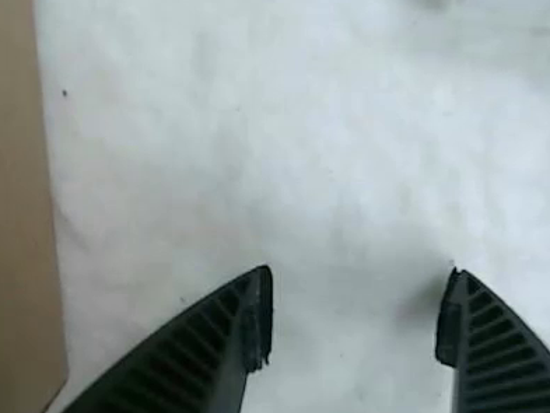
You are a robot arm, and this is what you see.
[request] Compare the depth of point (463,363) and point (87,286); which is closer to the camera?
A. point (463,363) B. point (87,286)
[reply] A
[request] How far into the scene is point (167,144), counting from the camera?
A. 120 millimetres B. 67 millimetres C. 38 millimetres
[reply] A
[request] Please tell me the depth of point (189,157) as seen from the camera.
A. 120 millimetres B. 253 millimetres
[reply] A
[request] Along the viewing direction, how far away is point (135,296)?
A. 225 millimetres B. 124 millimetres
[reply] B
